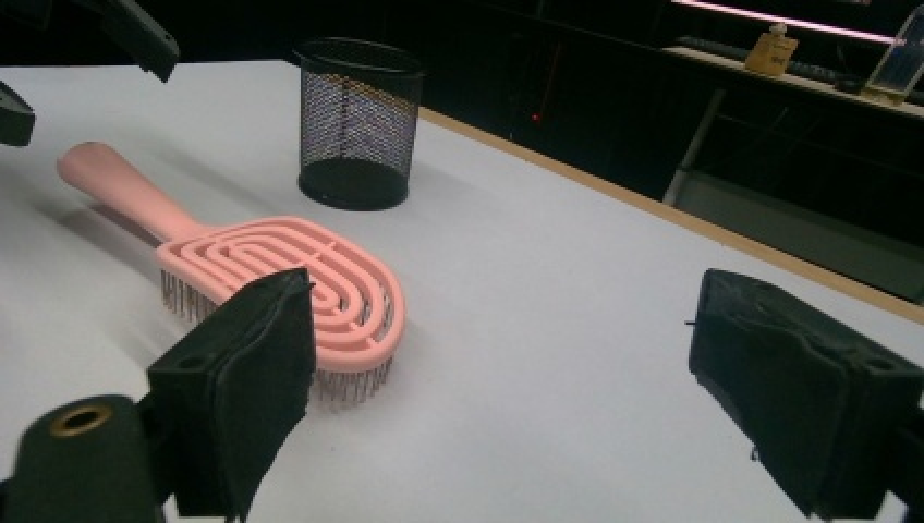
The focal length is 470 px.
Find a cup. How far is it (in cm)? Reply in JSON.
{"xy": [360, 75], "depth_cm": 28.6}
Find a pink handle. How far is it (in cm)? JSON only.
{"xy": [94, 168], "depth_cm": 25.1}
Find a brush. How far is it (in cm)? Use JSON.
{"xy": [212, 258], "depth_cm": 20.3}
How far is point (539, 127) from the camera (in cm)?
185.3
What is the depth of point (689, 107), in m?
1.51
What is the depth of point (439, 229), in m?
0.34
